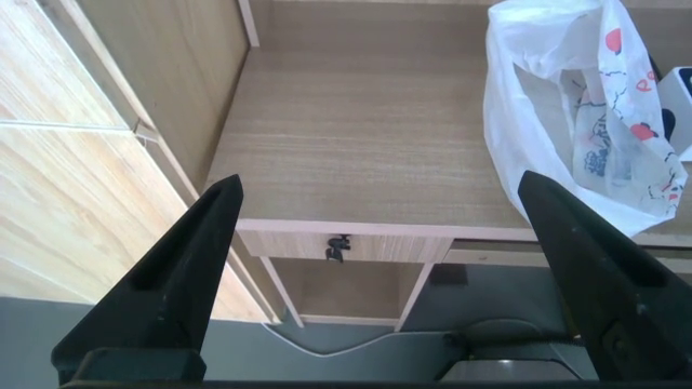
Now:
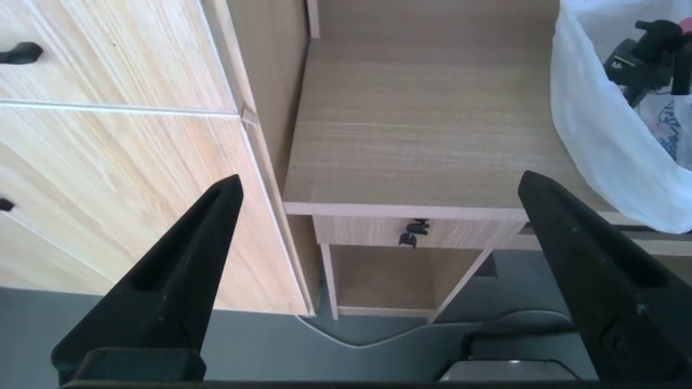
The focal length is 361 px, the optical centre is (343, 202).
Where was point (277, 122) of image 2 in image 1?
[199, 134]
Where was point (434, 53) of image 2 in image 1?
[374, 62]
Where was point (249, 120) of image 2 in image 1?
[144, 135]
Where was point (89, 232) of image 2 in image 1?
[27, 242]
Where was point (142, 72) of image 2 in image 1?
[18, 88]
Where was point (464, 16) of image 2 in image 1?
[411, 24]
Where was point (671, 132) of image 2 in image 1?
[604, 145]
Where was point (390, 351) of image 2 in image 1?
[355, 360]
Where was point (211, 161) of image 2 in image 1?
[121, 175]
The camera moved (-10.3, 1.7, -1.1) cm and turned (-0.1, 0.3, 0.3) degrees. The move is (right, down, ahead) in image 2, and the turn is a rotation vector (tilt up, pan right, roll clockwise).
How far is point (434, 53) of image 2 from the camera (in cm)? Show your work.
Same point in image 1: (374, 62)
Lens distortion: small
Corrected for the turn = (374, 62) rotated by (0.1, -0.3, -0.3) degrees = (371, 61)
Parallax in x = 371 - 434 = -63 px
Pixels from centre = 371 - 343 = 28 px
Depth = (focal length · move right - pixels from centre · move ahead) / parallax = (361 · (-10.3) - 28 · (-1.1)) / (-63) = (-3718.3 - (-30.8)) / (-63) = -3687.5 / (-63) = 58.5 cm
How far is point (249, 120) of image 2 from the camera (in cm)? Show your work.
Same point in image 1: (144, 135)
Lens distortion: small
Corrected for the turn = (144, 135) rotated by (0.1, -0.3, -0.3) degrees = (141, 135)
Parallax in x = 141 - 249 = -108 px
Pixels from centre = 141 - 343 = -202 px
Depth = (focal length · move right - pixels from centre · move ahead) / parallax = (361 · (-10.3) - (-202) · (-1.1)) / (-108) = (-3718.3 - 222.2) / (-108) = -3940.5 / (-108) = 36.5 cm
